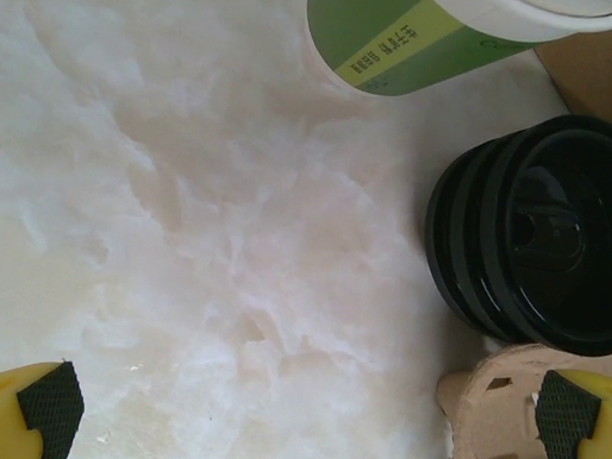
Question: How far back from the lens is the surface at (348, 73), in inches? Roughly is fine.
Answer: 7

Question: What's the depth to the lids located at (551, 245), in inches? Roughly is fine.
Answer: 8

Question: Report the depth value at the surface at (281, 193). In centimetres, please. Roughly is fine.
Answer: 20

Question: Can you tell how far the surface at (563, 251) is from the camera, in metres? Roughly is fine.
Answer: 0.20

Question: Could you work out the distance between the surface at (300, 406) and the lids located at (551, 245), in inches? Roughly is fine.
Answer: 5

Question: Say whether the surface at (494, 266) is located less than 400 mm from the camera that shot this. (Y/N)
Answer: Y

